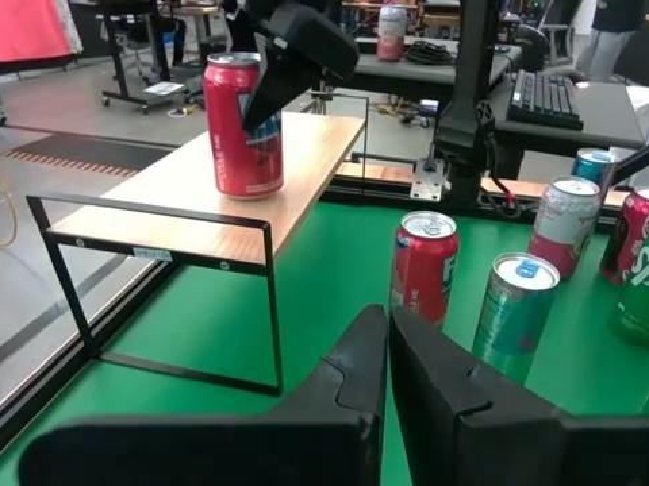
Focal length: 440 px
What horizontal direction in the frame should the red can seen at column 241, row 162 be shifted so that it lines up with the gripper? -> Right
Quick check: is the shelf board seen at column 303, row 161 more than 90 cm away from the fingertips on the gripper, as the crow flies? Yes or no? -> No
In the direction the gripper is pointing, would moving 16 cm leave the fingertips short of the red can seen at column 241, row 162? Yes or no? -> Yes
